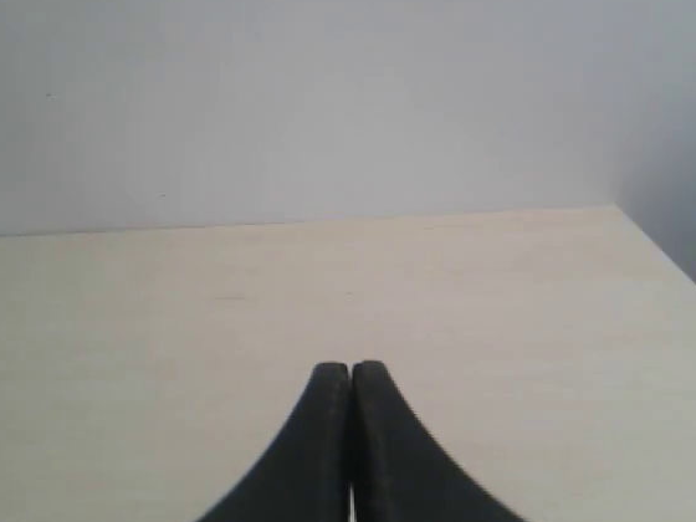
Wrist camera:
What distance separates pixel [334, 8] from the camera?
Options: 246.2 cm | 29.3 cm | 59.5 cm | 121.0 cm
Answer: 59.5 cm
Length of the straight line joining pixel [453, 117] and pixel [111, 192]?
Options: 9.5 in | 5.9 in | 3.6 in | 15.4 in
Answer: 15.4 in
